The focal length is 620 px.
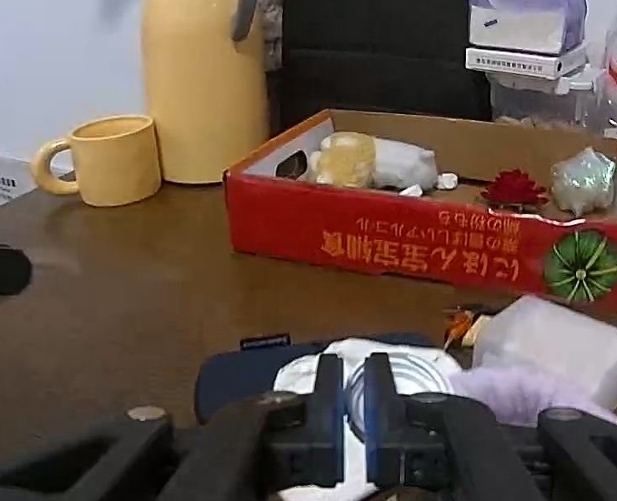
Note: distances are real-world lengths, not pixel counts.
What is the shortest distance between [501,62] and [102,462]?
0.575 metres

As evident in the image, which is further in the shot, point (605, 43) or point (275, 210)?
point (605, 43)

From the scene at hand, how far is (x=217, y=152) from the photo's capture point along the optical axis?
25.64 inches

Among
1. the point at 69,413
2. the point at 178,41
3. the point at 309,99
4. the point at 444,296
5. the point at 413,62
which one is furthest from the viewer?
the point at 309,99

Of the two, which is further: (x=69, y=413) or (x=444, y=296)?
(x=444, y=296)

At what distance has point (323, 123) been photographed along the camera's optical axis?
647 millimetres

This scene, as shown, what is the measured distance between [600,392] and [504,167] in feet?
1.205

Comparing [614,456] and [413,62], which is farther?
[413,62]

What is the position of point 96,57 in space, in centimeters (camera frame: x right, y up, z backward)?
(-38.8, 34.1, -104.1)

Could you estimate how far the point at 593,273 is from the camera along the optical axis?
39.7cm

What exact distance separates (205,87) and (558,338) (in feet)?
1.456

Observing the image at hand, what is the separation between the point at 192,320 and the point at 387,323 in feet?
0.444

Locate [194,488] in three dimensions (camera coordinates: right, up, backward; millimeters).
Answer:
(-14, -29, -71)

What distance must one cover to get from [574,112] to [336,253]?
0.298 m

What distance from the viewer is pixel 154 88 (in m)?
0.638

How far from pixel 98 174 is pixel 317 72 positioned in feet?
0.933

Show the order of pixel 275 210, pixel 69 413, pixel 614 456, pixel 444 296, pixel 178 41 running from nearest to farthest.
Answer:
pixel 614 456, pixel 69 413, pixel 444 296, pixel 275 210, pixel 178 41

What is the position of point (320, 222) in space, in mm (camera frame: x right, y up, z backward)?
(9, 21, -473)

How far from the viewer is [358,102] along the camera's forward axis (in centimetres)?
70.7

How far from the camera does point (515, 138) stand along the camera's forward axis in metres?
0.592

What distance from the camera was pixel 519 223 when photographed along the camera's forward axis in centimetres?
40.5

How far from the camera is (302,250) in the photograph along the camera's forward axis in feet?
1.616

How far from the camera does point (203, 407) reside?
318mm
